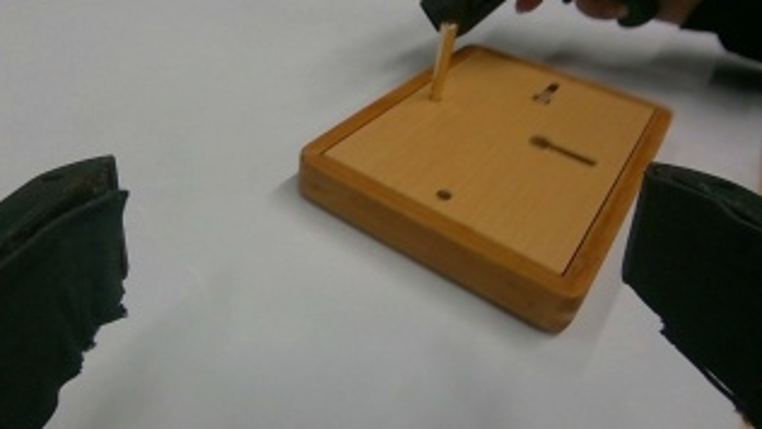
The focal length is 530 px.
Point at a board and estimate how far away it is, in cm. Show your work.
Position in the image: (488, 172)
Edge pixels: (371, 103), (617, 226)
Apparent span = sqrt((617 - 371)^2 + (226 - 103)^2) = 275 px
Physical span: about 11.9 cm
Distance from the camera = focal length * physical span / apparent span = 530 * 11.9 / 275 = 22.9 cm
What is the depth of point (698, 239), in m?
0.077
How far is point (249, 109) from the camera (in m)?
0.290
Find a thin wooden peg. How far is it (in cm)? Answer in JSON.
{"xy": [442, 61], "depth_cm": 26.6}
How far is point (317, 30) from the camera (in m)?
0.387
